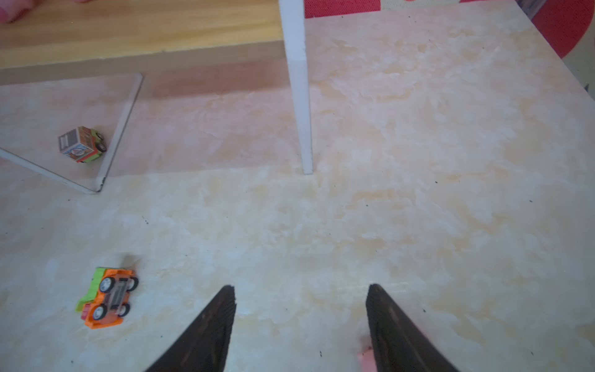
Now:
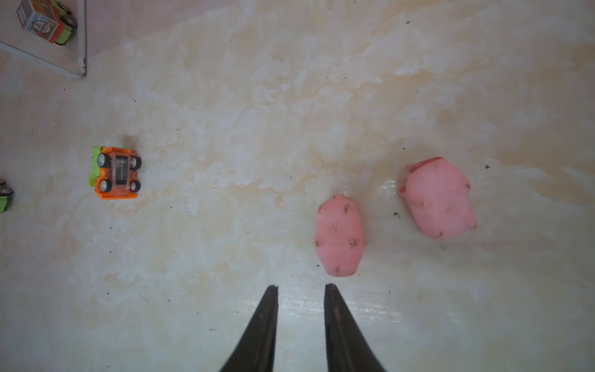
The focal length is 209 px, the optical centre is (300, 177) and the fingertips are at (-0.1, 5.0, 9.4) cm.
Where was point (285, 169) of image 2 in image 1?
[283, 302]
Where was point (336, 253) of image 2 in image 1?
out of view
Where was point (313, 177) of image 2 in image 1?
[305, 311]
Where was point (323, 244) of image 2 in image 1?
out of view
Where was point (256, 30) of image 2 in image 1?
[267, 188]
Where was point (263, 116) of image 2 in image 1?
[267, 253]
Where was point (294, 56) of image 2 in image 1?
[294, 212]
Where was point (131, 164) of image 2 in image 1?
[128, 286]
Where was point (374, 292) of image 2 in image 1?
out of view
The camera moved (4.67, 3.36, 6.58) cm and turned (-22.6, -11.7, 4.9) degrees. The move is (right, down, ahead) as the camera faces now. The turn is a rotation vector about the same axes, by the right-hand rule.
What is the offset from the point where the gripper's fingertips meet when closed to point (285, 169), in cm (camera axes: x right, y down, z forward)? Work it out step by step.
In image 1: (283, 302)
Lens distortion: small
Without the rotation = (283, 302) rotated by (22.6, 11.7, -4.9) degrees = (332, 207)
Shift in x = 332 - 285 = 47 px
Pixels from centre = 332 - 300 = 32 px
Depth = (focal length * move right - pixels from centre * move ahead) / shift = (209 * 4.67 - 32 * 6.58) / 47 = (976.03 - 210.56) / 47 = 765.47 / 47 = 16.3 cm
Right of the camera = (x - centre x) * depth / focal length = (285 - 300) * 16.3 / 209 = -1.2 cm
Down from the camera = (y - centre y) * depth / focal length = (169 - 177) * 16.3 / 209 = -0.6 cm
Offset = (right, down, depth) - fingertips = (-1.2, -0.6, 16.3) - (-0.1, 5.0, 9.4) = (-1.1, -5.6, 6.9) cm
If I closed now, would that point be between the fingertips? no
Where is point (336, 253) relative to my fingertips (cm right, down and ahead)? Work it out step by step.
In image 1: out of view, so can't triangulate
Estimated depth: about 12.4 cm
Right of the camera: about 2.1 cm
Down from the camera: about 4.2 cm
Offset = (right, down, depth) - fingertips = (2.1, 4.2, 12.4) - (-0.1, 5.0, 9.4) = (2.2, -0.8, 3.0) cm
If I closed now, would that point be between the fingertips? no
